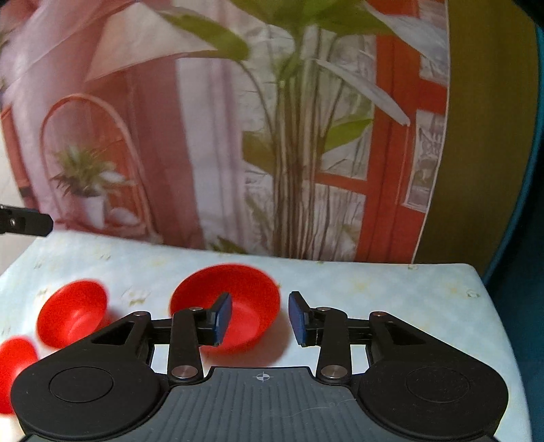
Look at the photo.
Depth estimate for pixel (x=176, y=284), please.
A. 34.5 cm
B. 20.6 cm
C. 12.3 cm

A

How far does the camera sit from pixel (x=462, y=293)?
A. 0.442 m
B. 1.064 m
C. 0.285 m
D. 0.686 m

C

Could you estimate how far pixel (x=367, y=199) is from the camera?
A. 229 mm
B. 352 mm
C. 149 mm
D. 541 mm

B

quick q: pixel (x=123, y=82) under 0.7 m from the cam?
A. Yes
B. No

A

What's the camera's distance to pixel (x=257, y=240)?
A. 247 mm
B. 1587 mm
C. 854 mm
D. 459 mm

D

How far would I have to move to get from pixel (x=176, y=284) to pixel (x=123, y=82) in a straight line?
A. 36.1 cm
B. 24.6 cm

A

